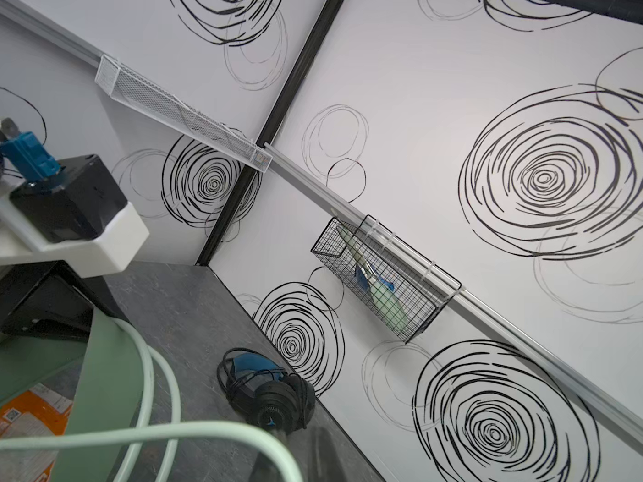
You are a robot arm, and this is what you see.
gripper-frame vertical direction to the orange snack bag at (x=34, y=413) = down
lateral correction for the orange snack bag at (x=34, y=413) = left
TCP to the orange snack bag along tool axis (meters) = 0.20
